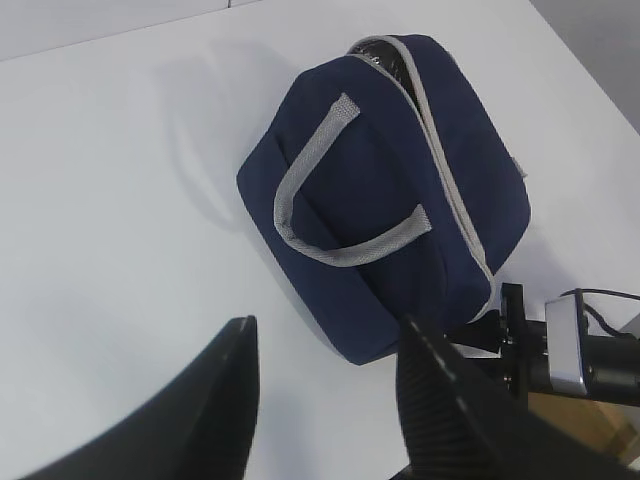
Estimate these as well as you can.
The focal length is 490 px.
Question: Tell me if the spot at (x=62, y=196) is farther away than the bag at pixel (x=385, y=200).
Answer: yes

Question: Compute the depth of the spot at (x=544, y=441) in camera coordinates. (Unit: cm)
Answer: It's roughly 6.9 cm from the lens.

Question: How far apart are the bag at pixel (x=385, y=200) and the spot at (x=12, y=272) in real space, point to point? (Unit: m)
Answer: It's about 0.347 m.

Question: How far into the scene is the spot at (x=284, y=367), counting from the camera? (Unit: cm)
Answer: Its depth is about 48.3 cm.

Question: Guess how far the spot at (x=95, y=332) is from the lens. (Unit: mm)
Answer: Estimated at 452 mm.

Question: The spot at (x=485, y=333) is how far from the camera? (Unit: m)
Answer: Around 0.441 m.

